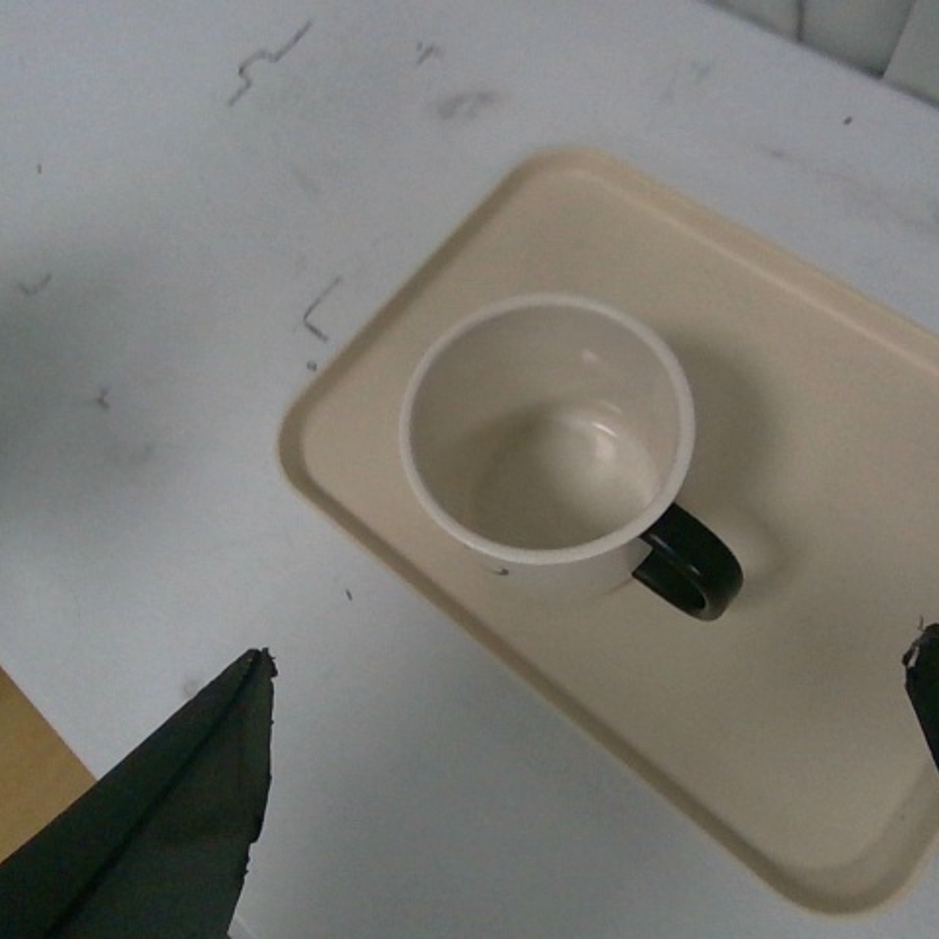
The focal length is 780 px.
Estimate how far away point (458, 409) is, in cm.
29.3
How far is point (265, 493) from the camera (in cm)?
34.7
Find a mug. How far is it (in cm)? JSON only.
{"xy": [548, 409], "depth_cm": 33.3}
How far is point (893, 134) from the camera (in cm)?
39.2
